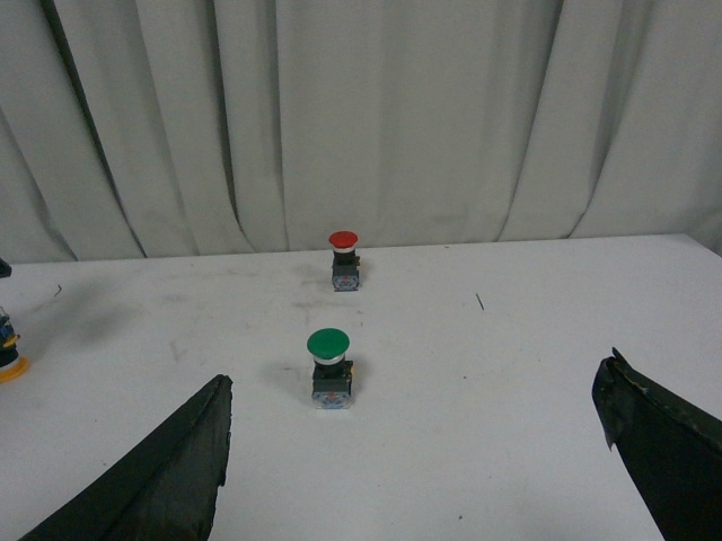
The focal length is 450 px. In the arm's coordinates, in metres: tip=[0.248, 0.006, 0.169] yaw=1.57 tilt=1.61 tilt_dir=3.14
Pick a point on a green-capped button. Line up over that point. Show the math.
Green-capped button: at (329, 365)
Where the gripper would land: below the image
Offset right in the image ≈ -0.043 m
Offset up in the image ≈ 0.239 m
Image right, in the arm's axes = (cos(yaw), sin(yaw)) = (cos(1.57), sin(1.57)) = (0.001, 1.000)
Image up, in the arm's axes = (-sin(yaw), cos(yaw)) = (-1.000, 0.001)
Move = offset right × image right + offset up × image up = -0.043 × (0.001, 1.000) + 0.239 × (-1.000, 0.001) = (-0.239, -0.043) m
New position = tip + move = (0.248, 0.006) + (-0.239, -0.043) = (0.009, -0.037) m
Length of the move = √((-0.239)² + (-0.043)²) = 0.243 m
Already lined up (within 0.02 m)? 0.243 ≥ 0.02, so no
